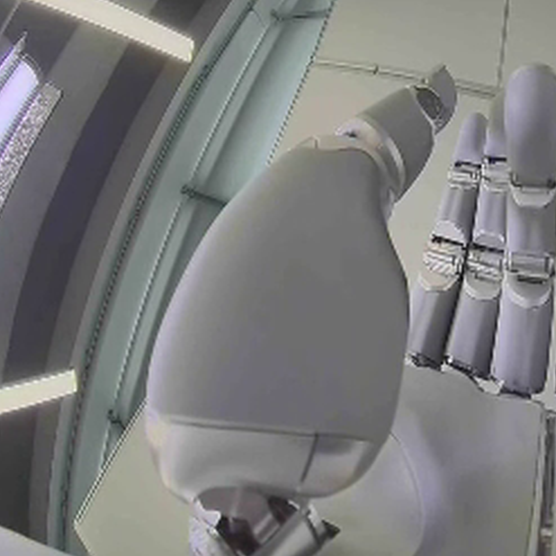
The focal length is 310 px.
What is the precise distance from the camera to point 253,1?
1.803m

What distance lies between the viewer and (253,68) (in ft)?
6.361

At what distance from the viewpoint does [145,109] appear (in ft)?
5.275

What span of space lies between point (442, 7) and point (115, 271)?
1914 millimetres

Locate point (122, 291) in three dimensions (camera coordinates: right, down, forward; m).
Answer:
(-0.835, 0.087, 1.624)

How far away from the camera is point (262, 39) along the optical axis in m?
1.969

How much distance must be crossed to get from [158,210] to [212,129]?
21.36 inches

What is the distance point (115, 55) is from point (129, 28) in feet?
1.895

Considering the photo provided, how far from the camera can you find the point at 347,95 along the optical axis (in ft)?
3.971

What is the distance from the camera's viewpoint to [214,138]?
1899 mm

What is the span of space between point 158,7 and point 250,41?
2.197 feet

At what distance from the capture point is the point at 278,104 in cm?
175.2

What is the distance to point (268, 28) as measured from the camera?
1970mm

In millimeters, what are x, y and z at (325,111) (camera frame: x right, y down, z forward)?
(189, -586, 1262)

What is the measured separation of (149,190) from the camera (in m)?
1.624

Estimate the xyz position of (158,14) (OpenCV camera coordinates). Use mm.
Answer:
(-866, -1248, 1654)
